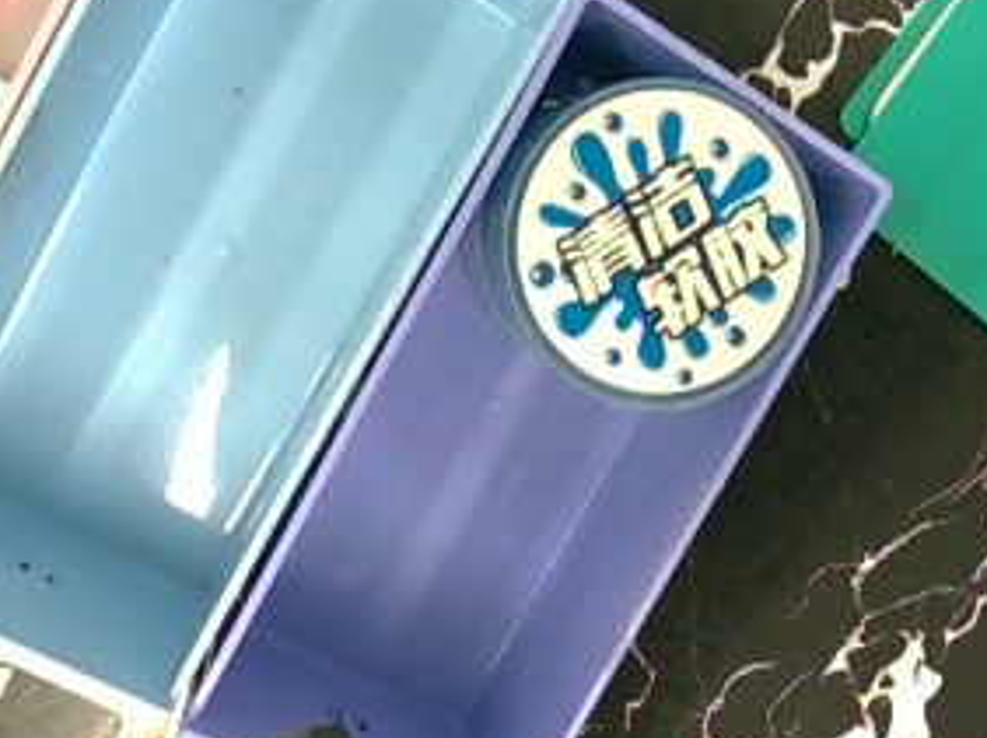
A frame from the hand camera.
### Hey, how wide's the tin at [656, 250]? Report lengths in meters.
0.07 meters.

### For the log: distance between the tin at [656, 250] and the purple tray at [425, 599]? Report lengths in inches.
5 inches.

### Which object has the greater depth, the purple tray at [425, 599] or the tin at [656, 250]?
The purple tray.

